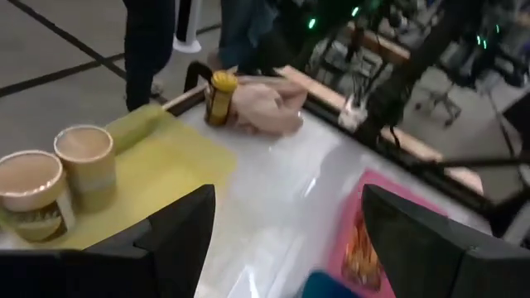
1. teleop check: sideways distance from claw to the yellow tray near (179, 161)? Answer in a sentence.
Lining my fingers up with the yellow tray near (179, 161) takes a sideways move of 16.6 cm left.
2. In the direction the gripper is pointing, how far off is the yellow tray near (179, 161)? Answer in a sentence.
Along the tool axis, the yellow tray near (179, 161) sits beyond the tool tip by 34.3 cm.
